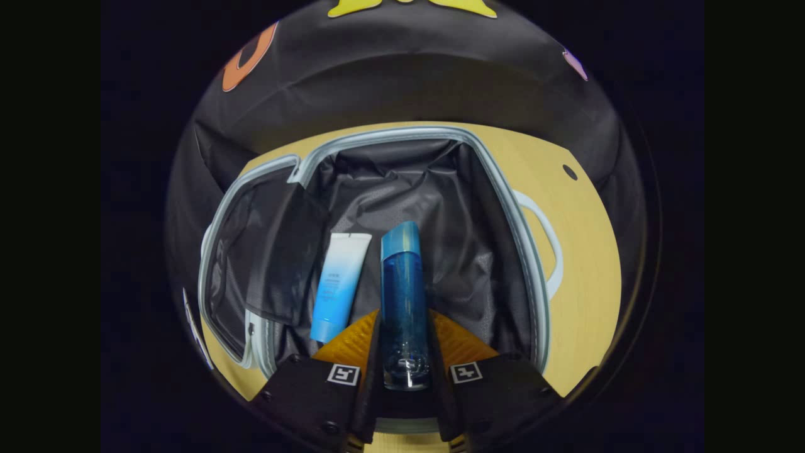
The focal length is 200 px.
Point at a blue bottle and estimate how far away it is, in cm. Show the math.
Position in the image: (404, 307)
Opposite edges: (381, 306), (427, 305)
Span in pixels = √((427 - 381)² + (306 - 305)²) = 46 px
Actual span ≈ 3.2 cm
Distance from the camera = focal length · actual span / span in pixels = 200 · 3.2 / 46 = 13.9 cm
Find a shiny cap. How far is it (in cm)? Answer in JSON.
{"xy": [400, 240], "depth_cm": 16.3}
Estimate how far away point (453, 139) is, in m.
0.22
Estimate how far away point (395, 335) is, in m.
0.11
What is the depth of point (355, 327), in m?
0.12
